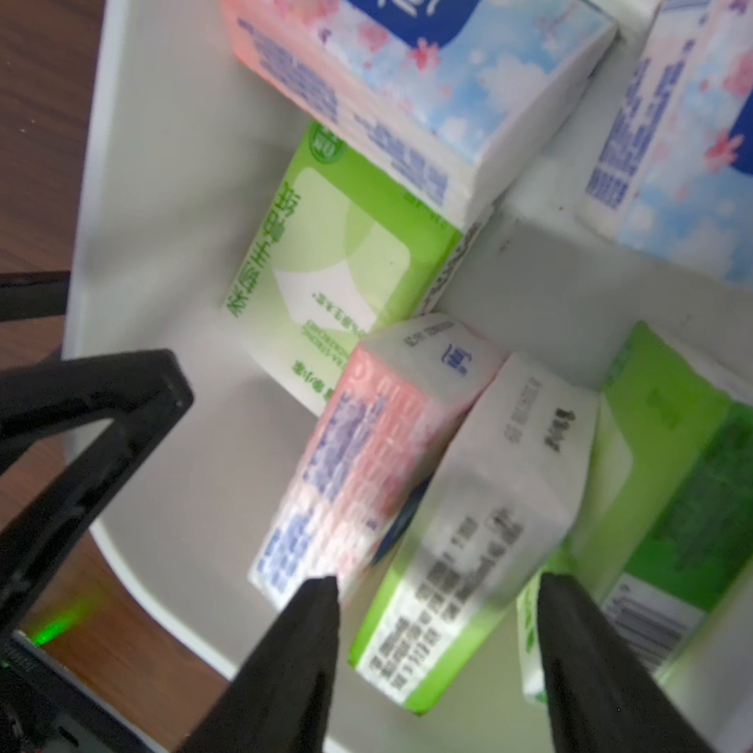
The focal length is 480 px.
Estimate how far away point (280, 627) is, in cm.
7.6
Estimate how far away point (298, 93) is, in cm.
11.7
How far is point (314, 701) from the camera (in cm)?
8.1
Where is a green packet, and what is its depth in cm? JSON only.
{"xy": [351, 260], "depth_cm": 13.0}
